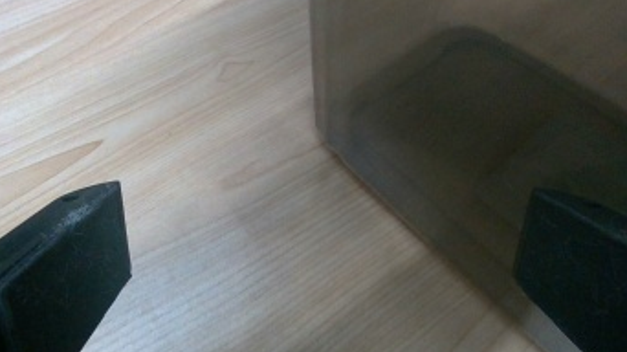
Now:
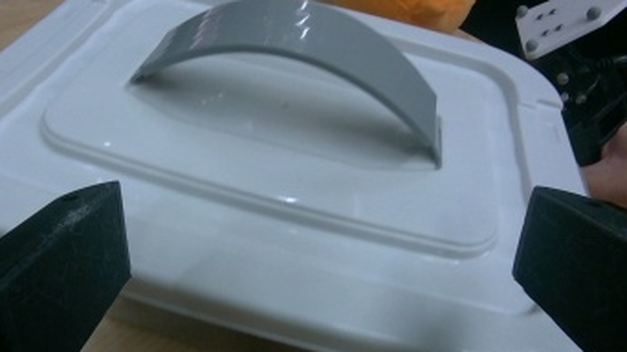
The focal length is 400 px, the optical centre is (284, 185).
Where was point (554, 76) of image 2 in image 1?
out of view
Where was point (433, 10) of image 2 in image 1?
out of view
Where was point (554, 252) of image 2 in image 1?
on the gripper
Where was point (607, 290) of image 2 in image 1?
on the gripper
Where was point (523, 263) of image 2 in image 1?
on the gripper
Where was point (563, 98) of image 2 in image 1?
out of view
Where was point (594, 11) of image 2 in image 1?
out of view
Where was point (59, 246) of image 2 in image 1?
on the gripper
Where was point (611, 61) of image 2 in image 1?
out of view
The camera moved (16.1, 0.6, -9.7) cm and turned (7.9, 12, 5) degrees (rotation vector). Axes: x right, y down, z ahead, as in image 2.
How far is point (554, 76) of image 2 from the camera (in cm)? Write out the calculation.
In image 1: out of view, so can't triangulate
Estimated depth ≈ 23.7 cm
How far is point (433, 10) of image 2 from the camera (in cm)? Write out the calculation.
In image 1: out of view, so can't triangulate
Estimated depth ≈ 36.0 cm
